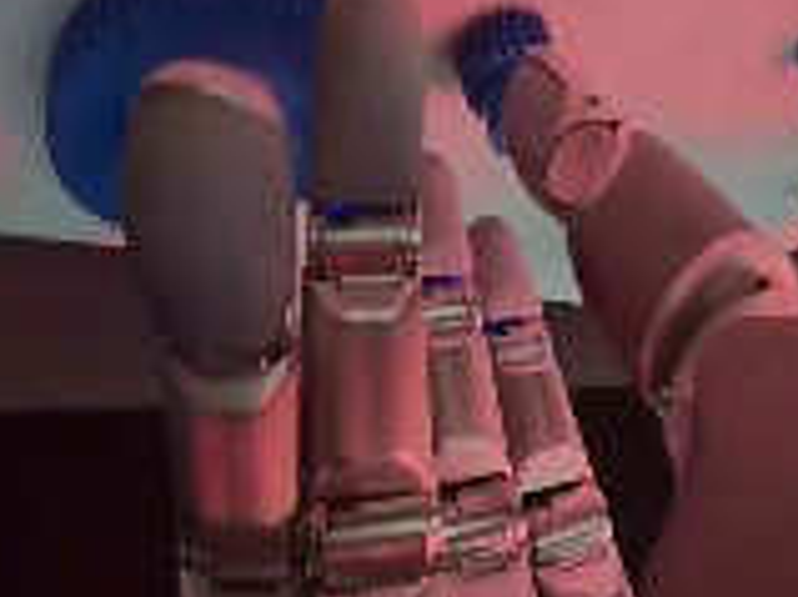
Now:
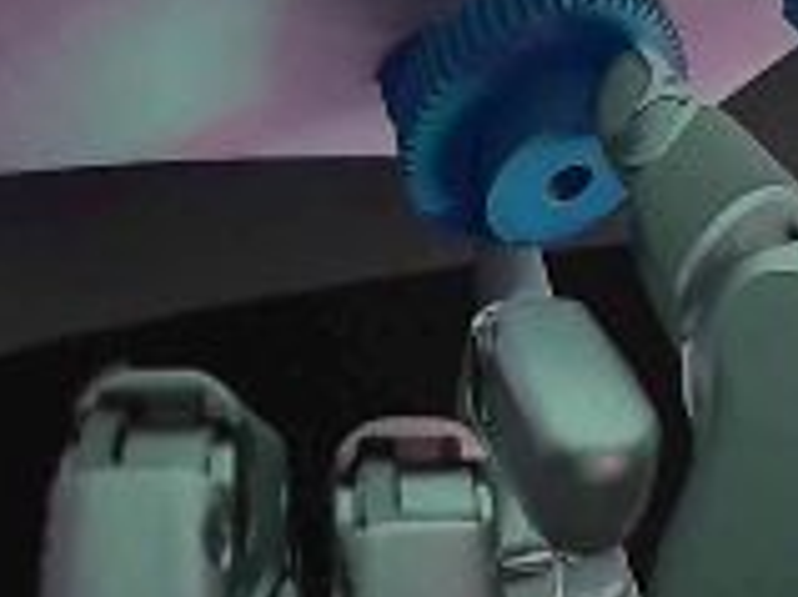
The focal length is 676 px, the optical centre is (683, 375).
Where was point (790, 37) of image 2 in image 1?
out of view
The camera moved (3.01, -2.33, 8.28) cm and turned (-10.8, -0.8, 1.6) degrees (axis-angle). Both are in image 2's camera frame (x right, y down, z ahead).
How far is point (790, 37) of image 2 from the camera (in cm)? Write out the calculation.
Same point in image 1: out of view, so can't triangulate
Estimated depth ~ 25.3 cm
